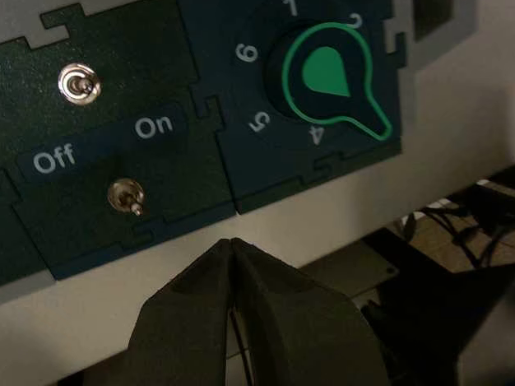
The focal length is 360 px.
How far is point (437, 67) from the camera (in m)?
0.281
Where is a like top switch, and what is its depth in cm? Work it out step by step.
Location: (78, 83)
Opposite edges: (65, 97), (92, 70)
Apparent span = sqrt((92 - 65)^2 + (97 - 70)^2) = 38 px
Physical span ≈ 1.6 cm
Depth = focal length * physical span / apparent span = 360 * 1.6 / 38 = 15.2 cm
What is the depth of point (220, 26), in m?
0.154
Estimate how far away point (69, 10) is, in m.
0.140
